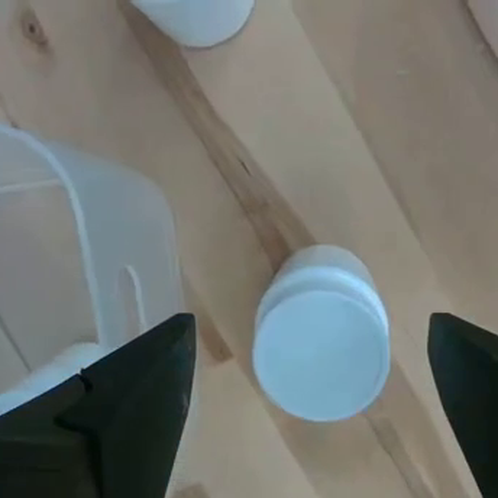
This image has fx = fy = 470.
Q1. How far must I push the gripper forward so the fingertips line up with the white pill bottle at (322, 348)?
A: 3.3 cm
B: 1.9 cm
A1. B

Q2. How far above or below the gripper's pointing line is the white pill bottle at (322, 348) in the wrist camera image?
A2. down by 1.4 cm

